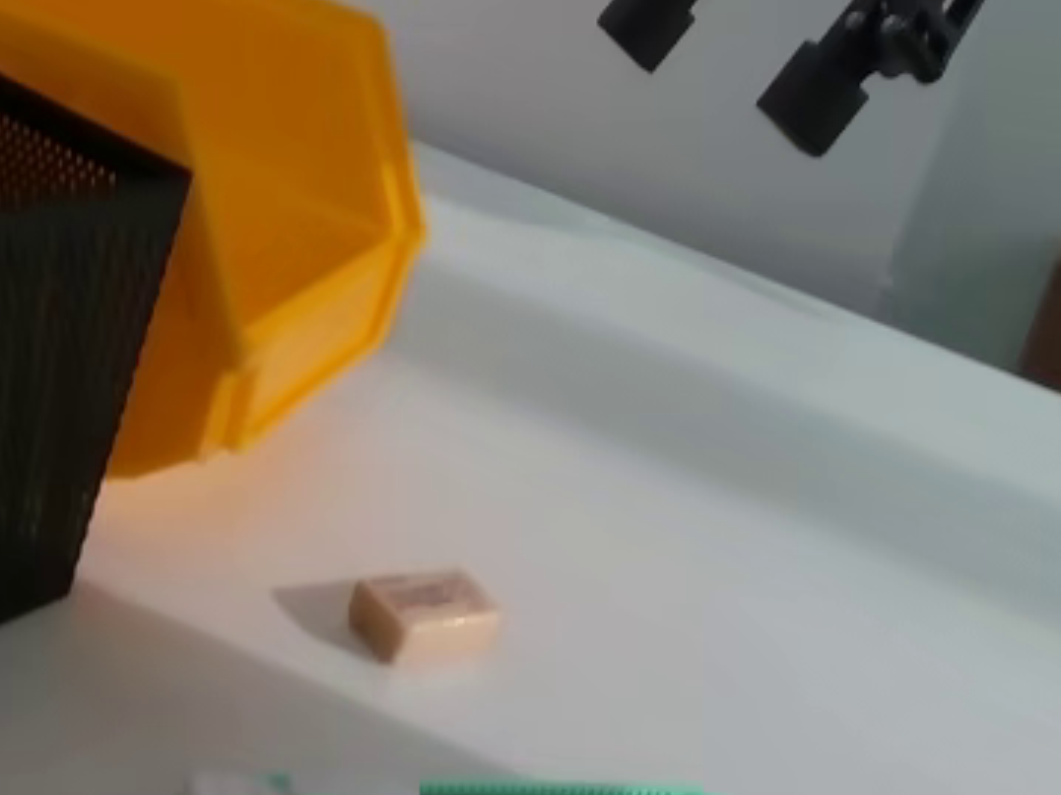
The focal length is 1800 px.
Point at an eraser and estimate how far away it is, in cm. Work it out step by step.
Pixel: (435, 619)
Endpoints: (350, 625), (497, 613)
Size in the image = sqrt((497 - 350)^2 + (625 - 613)^2) = 147 px
Actual size: about 3.6 cm
Depth = focal length * actual size / size in the image = 1800 * 3.6 / 147 = 44.1 cm
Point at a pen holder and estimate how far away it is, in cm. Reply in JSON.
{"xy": [1, 323], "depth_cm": 35.3}
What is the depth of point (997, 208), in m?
2.849
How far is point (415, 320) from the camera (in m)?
0.658
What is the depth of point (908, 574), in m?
0.588
